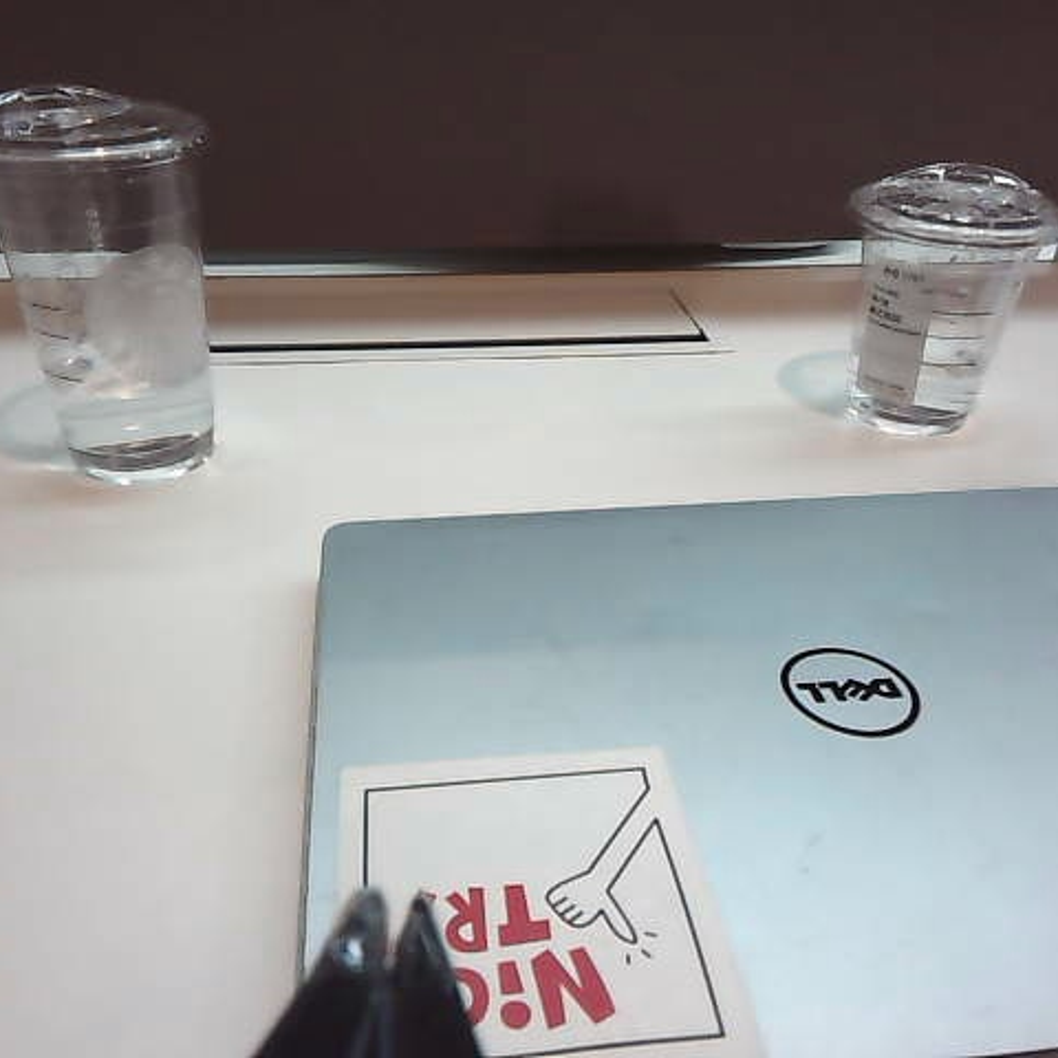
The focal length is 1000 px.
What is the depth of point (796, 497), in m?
0.453
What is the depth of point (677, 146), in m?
0.675
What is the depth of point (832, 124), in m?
0.677
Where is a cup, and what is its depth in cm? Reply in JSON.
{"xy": [84, 170], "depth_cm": 37.6}
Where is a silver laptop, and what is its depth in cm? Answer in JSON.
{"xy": [907, 699], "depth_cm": 31.1}
